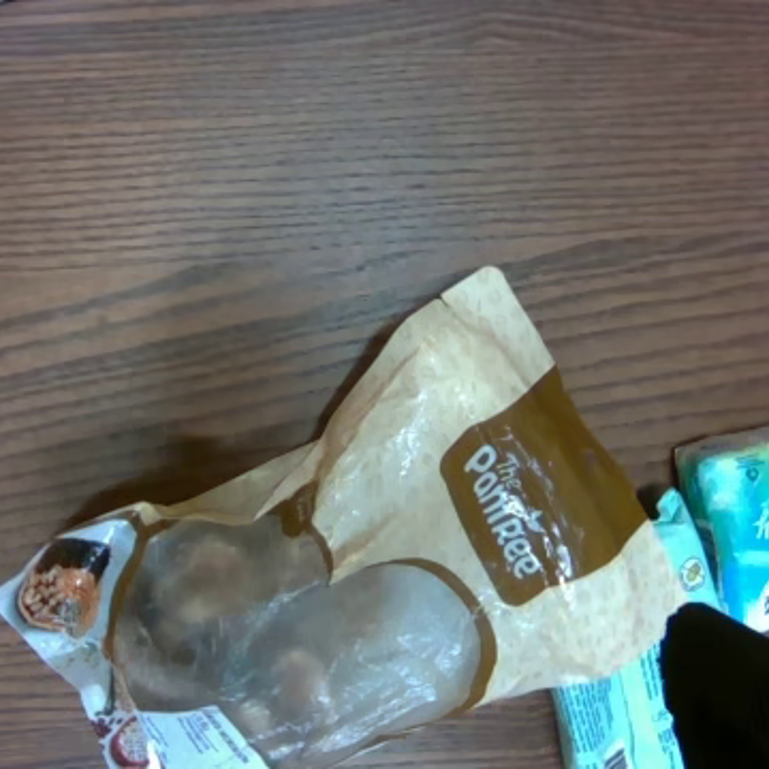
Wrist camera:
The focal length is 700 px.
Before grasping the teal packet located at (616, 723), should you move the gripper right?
yes
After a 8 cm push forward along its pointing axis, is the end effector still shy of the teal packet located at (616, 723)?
yes
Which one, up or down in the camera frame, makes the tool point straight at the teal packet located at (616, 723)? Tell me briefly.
Down.
